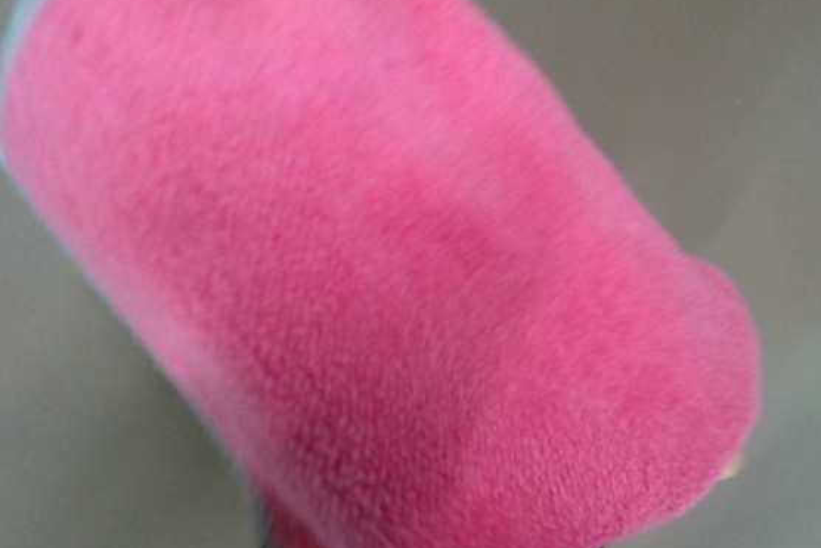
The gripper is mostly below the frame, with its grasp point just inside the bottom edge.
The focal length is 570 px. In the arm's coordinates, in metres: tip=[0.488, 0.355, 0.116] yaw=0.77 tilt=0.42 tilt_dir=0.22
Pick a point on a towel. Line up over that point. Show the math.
Towel: at (384, 293)
Going straight down, the gripper lands at: (441, 543)
Gap right in the image ≈ -0.010 m
Gap up in the image ≈ 0.073 m
Image right, in the arm's axes = (cos(yaw), sin(yaw)) = (cos(0.77), sin(0.77)) = (0.718, 0.696)
Image up, in the arm's axes = (-sin(yaw), cos(yaw)) = (-0.696, 0.718)
Move = gap right × image right + gap up × image up = -0.010 × (0.718, 0.696) + 0.073 × (-0.696, 0.718) = (-0.058, 0.045) m
Goal = tip + move = (0.488, 0.355) + (-0.058, 0.045) = (0.430, 0.400) m
Distance to move = √((-0.058)² + 0.045²) = 0.073 m
Lined up before moving (within 0.02 m)? 0.073 ≥ 0.02, so no
